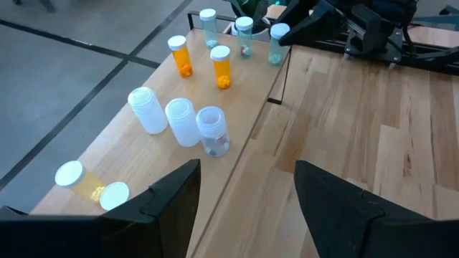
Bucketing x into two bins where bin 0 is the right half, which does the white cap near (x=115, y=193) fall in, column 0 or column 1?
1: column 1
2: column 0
1: column 1
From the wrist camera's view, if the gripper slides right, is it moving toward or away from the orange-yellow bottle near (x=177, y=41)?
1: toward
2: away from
2: away from
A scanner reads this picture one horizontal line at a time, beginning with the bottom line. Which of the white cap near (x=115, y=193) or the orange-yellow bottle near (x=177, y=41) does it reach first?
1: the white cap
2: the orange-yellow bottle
1: the white cap
